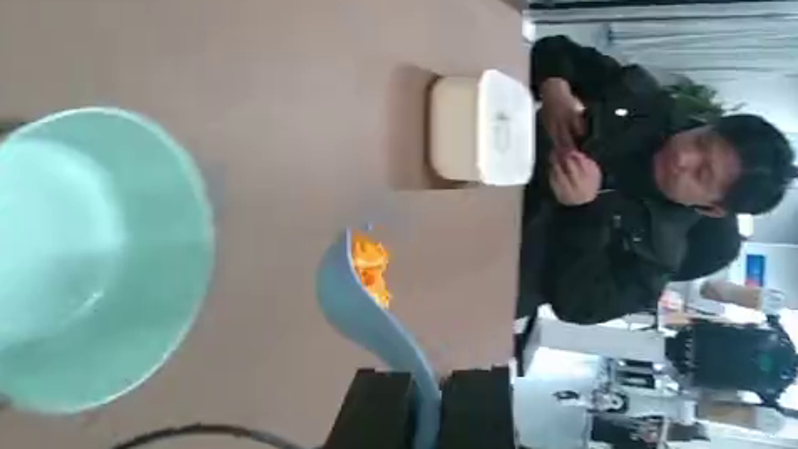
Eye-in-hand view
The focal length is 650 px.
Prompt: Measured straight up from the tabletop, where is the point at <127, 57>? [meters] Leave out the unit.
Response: 0.000

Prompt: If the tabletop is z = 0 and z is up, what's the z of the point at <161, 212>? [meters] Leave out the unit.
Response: 0.028

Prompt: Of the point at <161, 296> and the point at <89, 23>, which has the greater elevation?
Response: point at <161, 296>

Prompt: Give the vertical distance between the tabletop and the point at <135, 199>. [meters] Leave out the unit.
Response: 0.018

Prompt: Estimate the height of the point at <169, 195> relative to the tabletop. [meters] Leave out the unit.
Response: 0.035

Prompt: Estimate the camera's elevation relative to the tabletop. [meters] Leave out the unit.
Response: 0.273

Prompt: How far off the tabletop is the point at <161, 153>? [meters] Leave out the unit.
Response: 0.041

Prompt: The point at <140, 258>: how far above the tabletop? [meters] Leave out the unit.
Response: 0.018

